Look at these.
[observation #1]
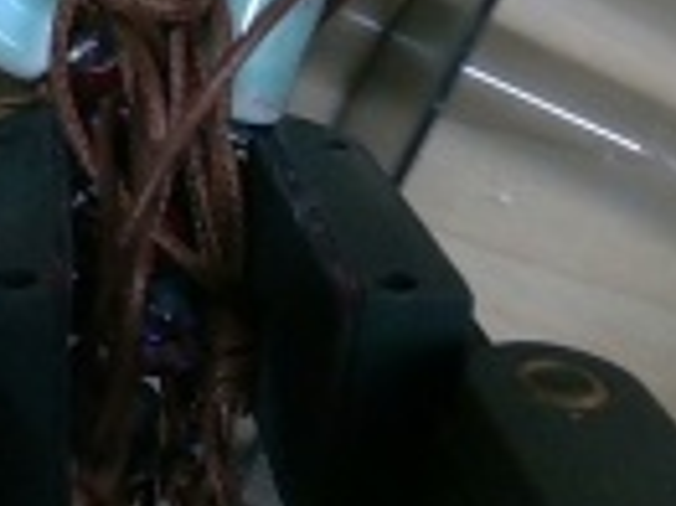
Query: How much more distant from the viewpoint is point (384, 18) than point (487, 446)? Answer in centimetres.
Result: 5.7
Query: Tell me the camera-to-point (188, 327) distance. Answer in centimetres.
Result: 9.4
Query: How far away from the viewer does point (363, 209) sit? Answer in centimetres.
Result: 8.7
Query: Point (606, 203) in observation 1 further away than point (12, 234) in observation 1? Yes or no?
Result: yes
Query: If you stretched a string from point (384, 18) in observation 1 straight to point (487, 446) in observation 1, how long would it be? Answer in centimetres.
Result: 6.8
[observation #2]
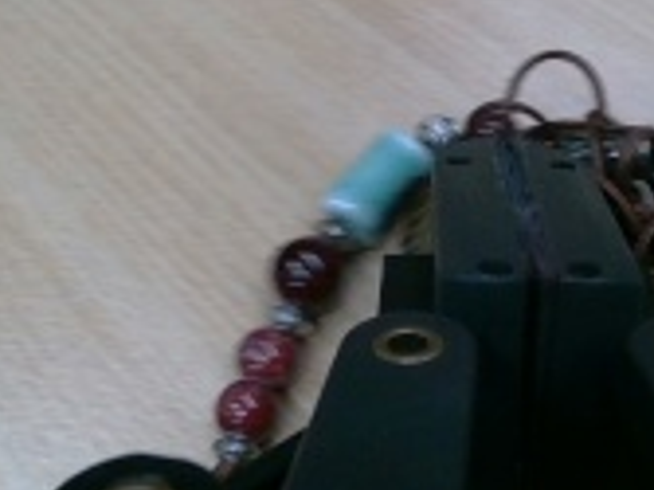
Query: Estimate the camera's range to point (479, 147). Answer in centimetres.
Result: 9.5
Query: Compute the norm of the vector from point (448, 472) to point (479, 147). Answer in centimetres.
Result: 4.8
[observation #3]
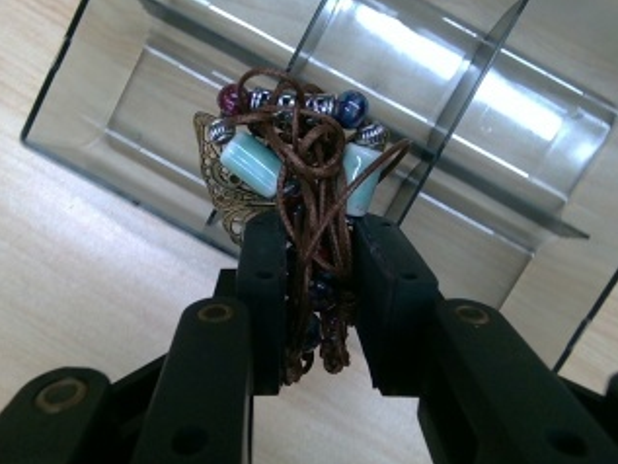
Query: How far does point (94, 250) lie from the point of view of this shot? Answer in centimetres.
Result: 17.5
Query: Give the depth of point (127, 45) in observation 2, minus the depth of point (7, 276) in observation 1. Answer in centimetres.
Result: 7.3
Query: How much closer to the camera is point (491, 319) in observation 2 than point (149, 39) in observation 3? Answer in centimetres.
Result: 9.3
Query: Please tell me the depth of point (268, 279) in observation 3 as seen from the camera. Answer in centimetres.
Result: 7.4
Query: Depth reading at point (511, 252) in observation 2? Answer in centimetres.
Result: 7.6
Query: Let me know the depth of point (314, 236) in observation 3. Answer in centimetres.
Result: 8.9
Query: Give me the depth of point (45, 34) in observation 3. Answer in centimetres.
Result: 16.6
